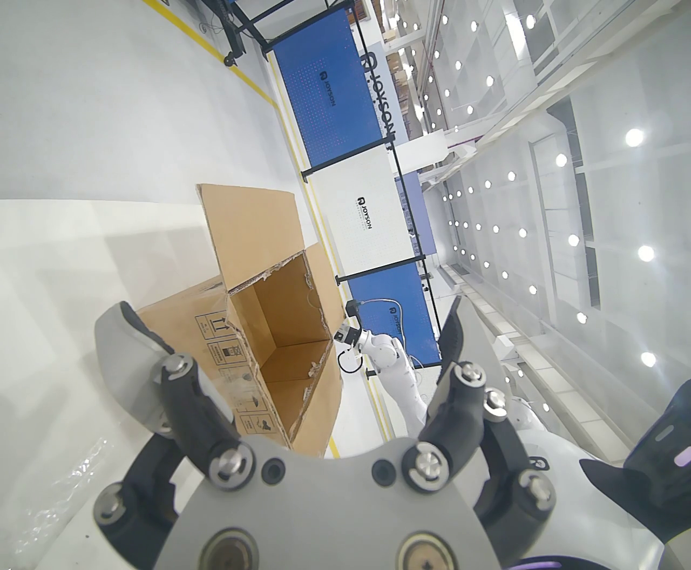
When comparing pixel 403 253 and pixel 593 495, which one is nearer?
pixel 593 495

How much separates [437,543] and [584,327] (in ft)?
21.67

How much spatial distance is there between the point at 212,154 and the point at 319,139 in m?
1.82

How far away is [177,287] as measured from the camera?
430 mm

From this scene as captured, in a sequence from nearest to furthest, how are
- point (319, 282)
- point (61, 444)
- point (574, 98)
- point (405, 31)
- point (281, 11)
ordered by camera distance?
1. point (61, 444)
2. point (319, 282)
3. point (281, 11)
4. point (574, 98)
5. point (405, 31)

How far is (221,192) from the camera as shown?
0.974 feet

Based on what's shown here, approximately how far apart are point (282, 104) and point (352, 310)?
3.30 m

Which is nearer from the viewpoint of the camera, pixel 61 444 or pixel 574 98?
pixel 61 444

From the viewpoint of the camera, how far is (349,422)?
284.7 cm

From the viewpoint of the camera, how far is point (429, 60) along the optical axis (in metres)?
5.93

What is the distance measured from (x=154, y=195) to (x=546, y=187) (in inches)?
243.64

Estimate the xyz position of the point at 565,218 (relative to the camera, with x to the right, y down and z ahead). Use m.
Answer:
(4.238, -1.277, 4.435)

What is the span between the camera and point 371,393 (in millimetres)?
3858

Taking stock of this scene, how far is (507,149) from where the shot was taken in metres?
5.29

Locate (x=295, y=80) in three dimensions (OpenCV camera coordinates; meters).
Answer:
(-0.416, -2.462, 2.950)

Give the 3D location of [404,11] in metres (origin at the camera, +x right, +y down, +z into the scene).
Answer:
(1.549, -5.855, 5.011)

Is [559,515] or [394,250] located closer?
[559,515]

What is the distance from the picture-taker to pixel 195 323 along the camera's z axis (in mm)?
308

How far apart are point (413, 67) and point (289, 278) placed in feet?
26.34

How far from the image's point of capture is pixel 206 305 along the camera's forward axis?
0.988 feet

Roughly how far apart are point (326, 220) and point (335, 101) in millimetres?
1335

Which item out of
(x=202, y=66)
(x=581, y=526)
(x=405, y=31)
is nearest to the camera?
(x=581, y=526)

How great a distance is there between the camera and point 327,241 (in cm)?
338.2
